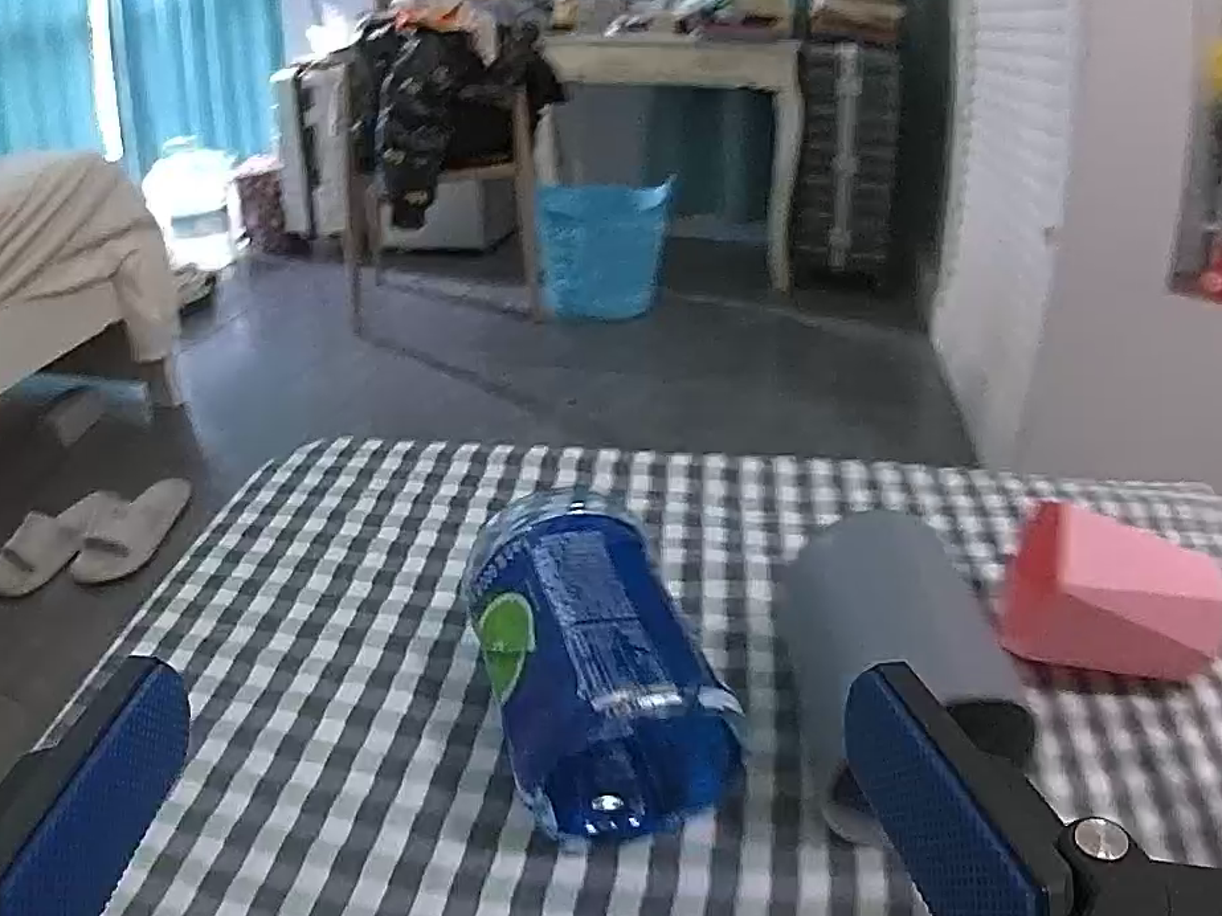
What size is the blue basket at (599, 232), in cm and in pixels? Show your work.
Real span ≈ 33.4 cm
Edge pixels: (605, 186), (610, 319)
Span in the image = √((610 - 605)² + (319 - 186)²) = 133 px
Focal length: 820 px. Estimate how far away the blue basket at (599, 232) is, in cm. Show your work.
Depth = focal length · real span / span in the image = 820 · 33.4 / 133 = 205.9 cm
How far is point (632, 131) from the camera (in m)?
2.440
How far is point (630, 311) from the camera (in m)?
2.029
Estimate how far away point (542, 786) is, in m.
0.204
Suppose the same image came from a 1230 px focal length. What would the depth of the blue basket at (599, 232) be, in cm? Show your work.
Depth = focal length · real span / span in the image = 1230 · 33.4 / 133 = 308.9 cm
